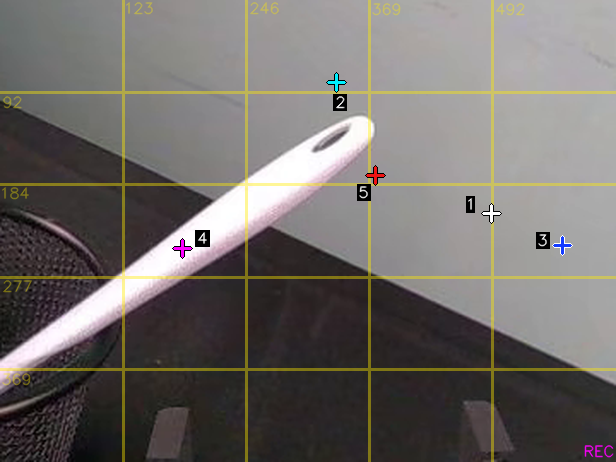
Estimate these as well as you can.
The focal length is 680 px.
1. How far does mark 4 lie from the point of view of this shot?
17.2 centimeters
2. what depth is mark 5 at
74.8 centimeters
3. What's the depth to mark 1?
73.2 centimeters
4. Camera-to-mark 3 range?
72.6 centimeters
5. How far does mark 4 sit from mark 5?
59.0 centimeters
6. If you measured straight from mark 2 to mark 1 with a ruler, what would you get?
21.8 centimeters
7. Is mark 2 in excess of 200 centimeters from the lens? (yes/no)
no
